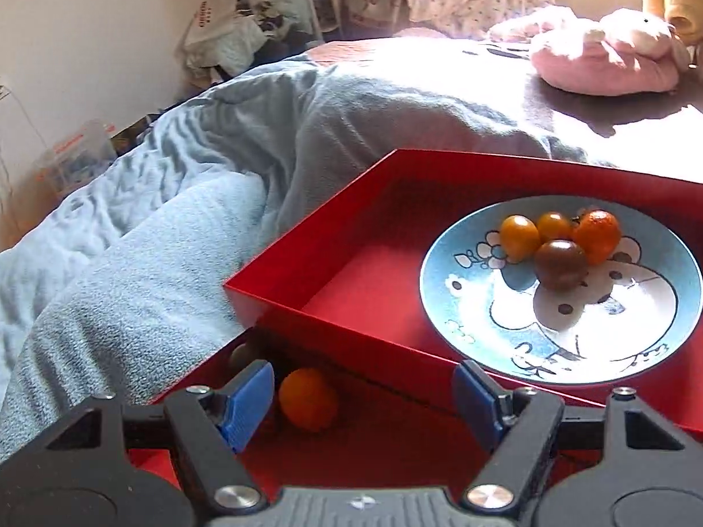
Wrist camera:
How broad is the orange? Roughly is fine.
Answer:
33 millimeters
